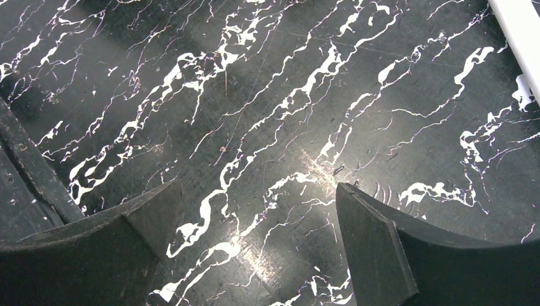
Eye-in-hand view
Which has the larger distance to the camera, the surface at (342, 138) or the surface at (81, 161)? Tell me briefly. The surface at (81, 161), it's more distant.
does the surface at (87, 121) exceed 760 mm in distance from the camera no
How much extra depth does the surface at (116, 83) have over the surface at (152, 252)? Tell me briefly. Around 222 mm, I think.
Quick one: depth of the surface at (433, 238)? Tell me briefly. Close to 71 mm.
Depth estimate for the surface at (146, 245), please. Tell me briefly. Depth: 108 mm.
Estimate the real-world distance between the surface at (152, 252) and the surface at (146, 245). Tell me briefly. Roughly 7 mm.
